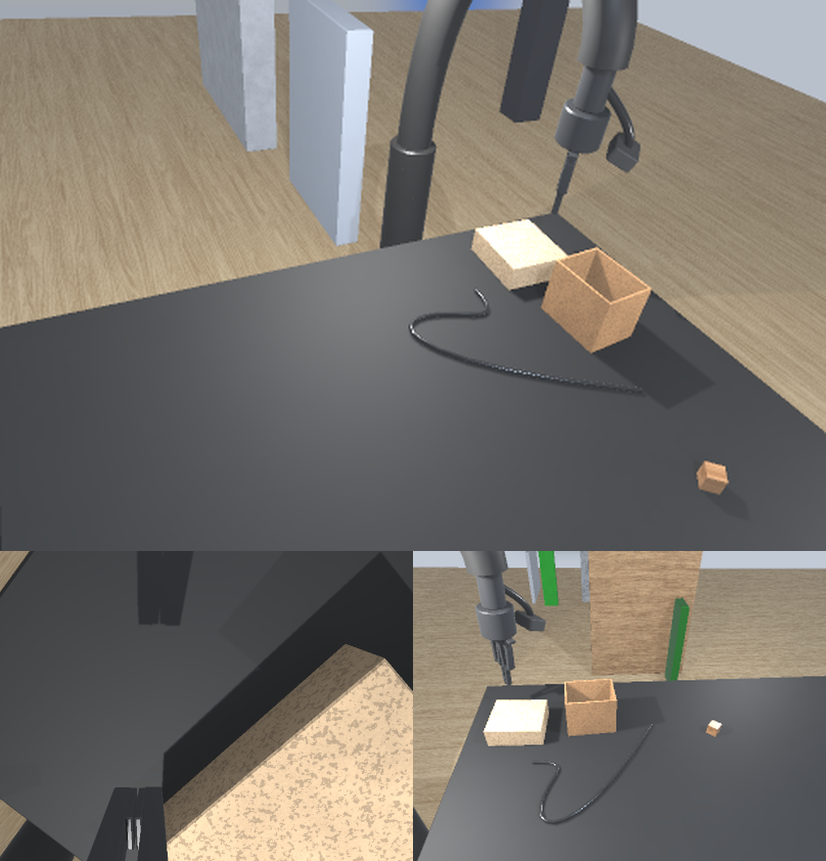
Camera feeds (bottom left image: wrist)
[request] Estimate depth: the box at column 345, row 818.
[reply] 15.6 cm
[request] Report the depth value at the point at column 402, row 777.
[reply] 15.2 cm
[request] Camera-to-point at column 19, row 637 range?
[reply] 17.3 cm
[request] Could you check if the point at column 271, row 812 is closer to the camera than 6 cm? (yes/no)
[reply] no
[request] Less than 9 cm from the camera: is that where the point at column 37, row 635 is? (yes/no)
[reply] no
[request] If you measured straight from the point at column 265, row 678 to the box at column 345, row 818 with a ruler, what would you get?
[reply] 6.4 cm
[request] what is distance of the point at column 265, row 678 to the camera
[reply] 18.1 cm
